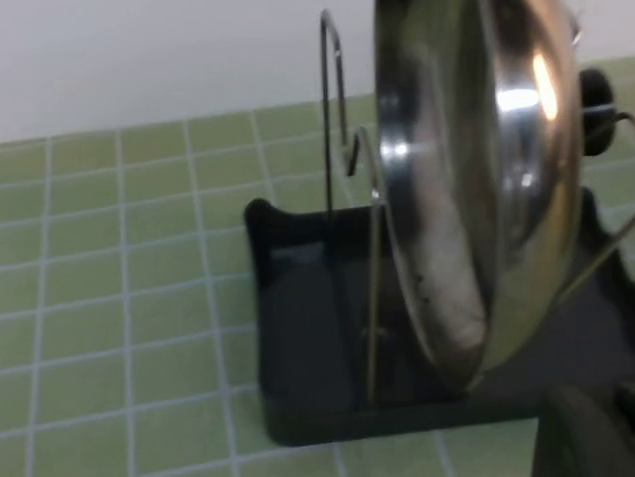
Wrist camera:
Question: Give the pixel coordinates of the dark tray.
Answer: column 309, row 351

